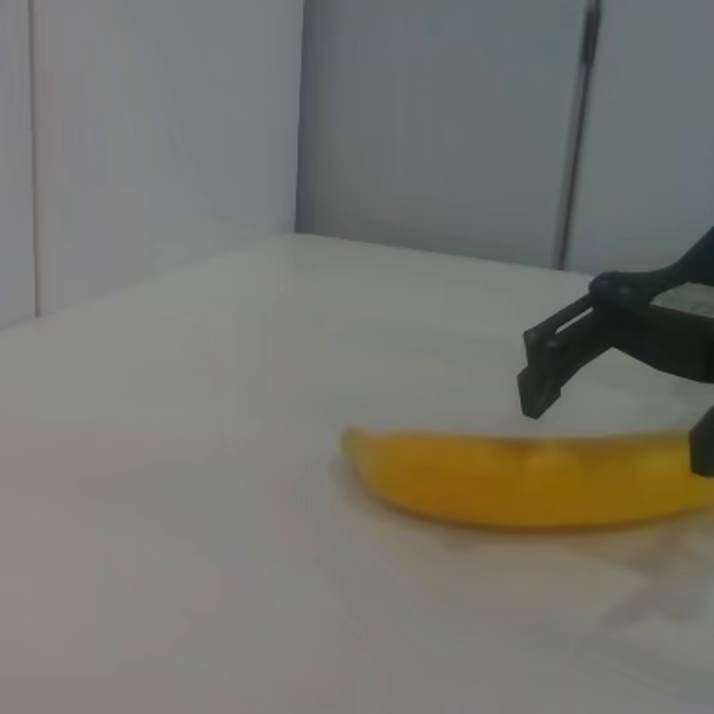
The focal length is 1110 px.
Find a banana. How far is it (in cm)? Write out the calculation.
Location: (475, 481)
Edges: (548, 529), (549, 439)
Apparent span = sqrt((549 - 548)^2 + (529 - 439)^2) = 90 px
Physical span ≈ 3.9 cm
Distance from the camera = focal length * physical span / apparent span = 1110 * 3.9 / 90 = 48.1 cm
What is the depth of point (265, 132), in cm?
99.8
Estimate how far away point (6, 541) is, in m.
0.450
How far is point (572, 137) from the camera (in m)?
0.940
